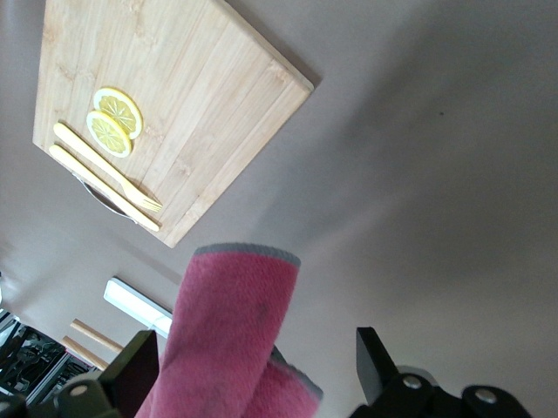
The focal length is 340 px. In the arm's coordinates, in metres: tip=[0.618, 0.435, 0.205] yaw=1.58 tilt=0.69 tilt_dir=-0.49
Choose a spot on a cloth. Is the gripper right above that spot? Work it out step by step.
Cloth: at (228, 335)
Going straight down, the gripper lands at: (258, 333)
Offset right in the image: about -0.012 m
Offset up in the image: about 0.004 m
Image right, in the arm's axes = (cos(yaw), sin(yaw)) = (cos(1.58), sin(1.58)) = (-0.009, 1.000)
Image up, in the arm's axes = (-sin(yaw), cos(yaw)) = (-1.000, -0.009)
Move = offset right * image right + offset up * image up = -0.012 * (-0.009, 1.000) + 0.004 * (-1.000, -0.009) = (-0.004, -0.012) m
Goal = tip + move = (0.618, 0.435) + (-0.004, -0.012) = (0.614, 0.423) m
Distance to move = sqrt((-0.004)^2 + (-0.012)^2) = 0.013 m
Lined up (within 0.02 m)? 0.013 < 0.02, so yes
